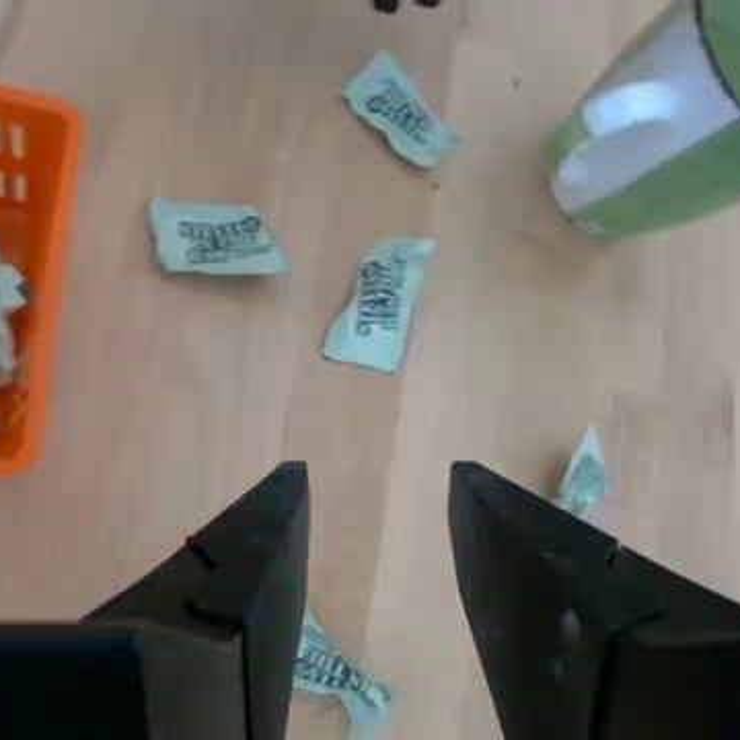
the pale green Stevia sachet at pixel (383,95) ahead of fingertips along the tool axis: 23.6 cm
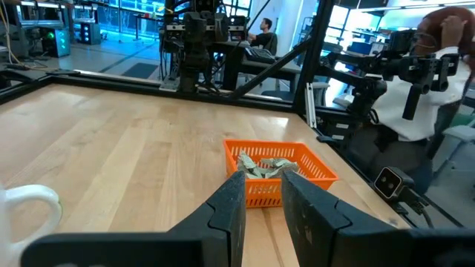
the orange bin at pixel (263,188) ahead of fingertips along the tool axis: 17.7 cm
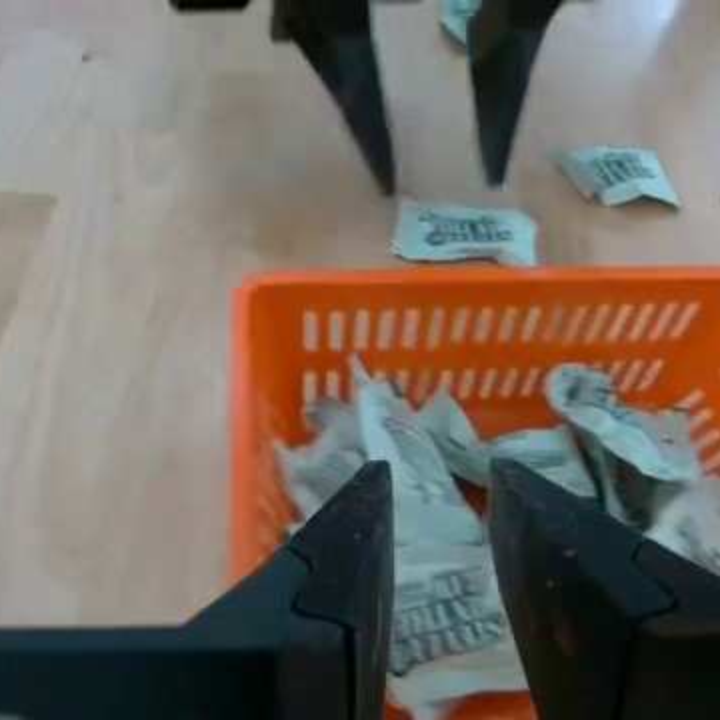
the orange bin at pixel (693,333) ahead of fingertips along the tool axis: 9.2 cm
